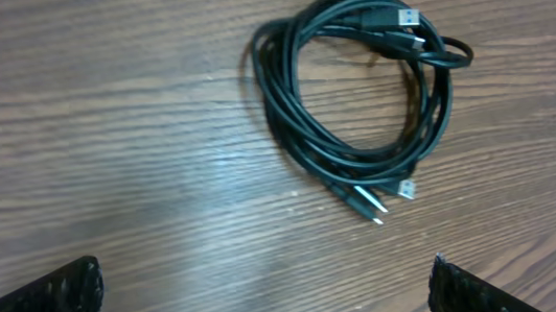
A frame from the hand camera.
At what distance from the camera does the surface at [391, 300] appear?
a: 8.6in
b: 16.3in
c: 30.9in
d: 4.5in
Answer:
a
Estimate the camera's range to the surface at [425, 289].
a: 22.1in
b: 8.9in
c: 14.0in
d: 5.6in
Answer:
b
What's the z-distance of the surface at [416, 7] from the camera?
a: 10.8in
b: 7.3in
Answer:
a
Work out whether the surface at [465, 104] or the surface at [100, 16] is the more distant one.
a: the surface at [100, 16]
b: the surface at [465, 104]
Answer:
b
Need depth of the surface at [1, 194] from the camera.
a: 6.4in
b: 1.9in
c: 3.5in
d: 11.9in
Answer:
a
